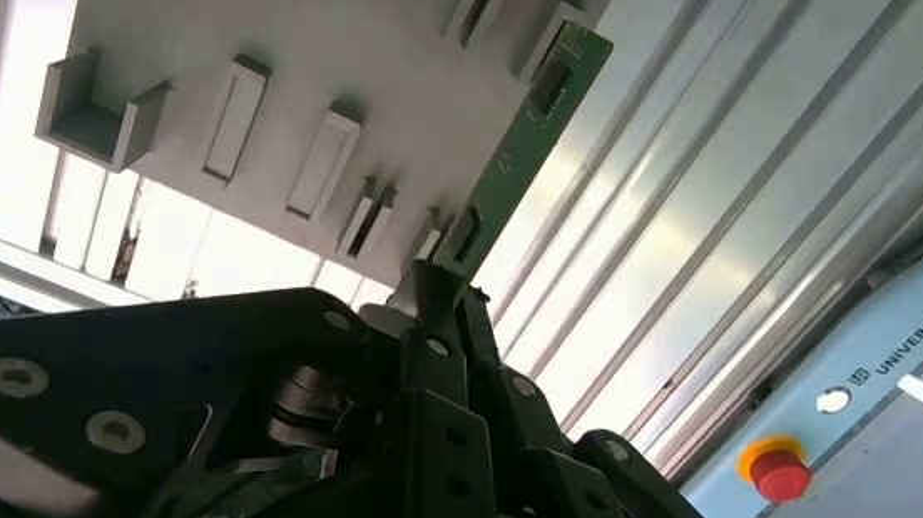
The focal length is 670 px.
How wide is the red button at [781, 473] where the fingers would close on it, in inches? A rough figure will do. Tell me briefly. Width-wise, the red button at [781, 473] comes in at 1in.
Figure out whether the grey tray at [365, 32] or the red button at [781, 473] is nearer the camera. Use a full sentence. Out of the red button at [781, 473] and the grey tray at [365, 32], closest to the camera is the grey tray.
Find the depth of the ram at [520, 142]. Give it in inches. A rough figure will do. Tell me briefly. The ram at [520, 142] lies at roughly 6in from the camera.
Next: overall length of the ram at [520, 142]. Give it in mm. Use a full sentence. Measured along its longest side, the ram at [520, 142] is about 63mm.
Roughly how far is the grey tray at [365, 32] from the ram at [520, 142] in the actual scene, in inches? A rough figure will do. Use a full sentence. The segment joining the grey tray at [365, 32] and the ram at [520, 142] has a length of 6in.
